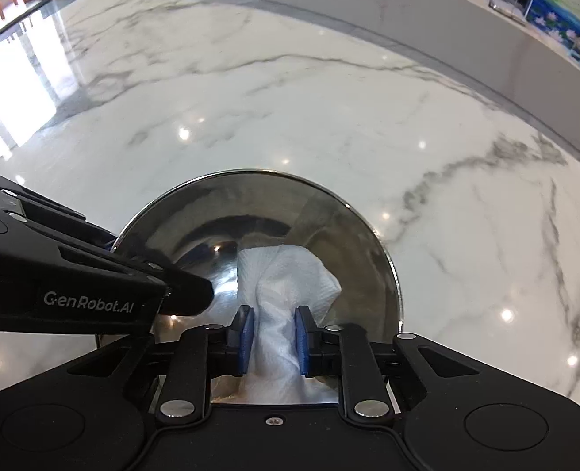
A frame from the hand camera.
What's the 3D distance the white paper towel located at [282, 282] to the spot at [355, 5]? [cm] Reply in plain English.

The spot at [355, 5] lies at a distance from the white paper towel located at [282, 282] of about 135.8cm.

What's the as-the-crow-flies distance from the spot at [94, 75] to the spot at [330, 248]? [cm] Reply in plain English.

The distance separating the spot at [94, 75] and the spot at [330, 248] is roughly 36.0cm.

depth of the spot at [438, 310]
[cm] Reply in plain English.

Looking through the camera, the spot at [438, 310] is about 20.3cm away.

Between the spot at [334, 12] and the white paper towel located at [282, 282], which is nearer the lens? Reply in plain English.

Between the spot at [334, 12] and the white paper towel located at [282, 282], the nearer to the camera turns out to be the white paper towel located at [282, 282].

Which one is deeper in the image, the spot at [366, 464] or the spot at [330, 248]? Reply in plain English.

Between the spot at [330, 248] and the spot at [366, 464], the more distant from the lens is the spot at [330, 248].

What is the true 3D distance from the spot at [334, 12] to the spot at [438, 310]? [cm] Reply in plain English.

The straight-line distance between the spot at [334, 12] and the spot at [438, 310] is 136.6cm.

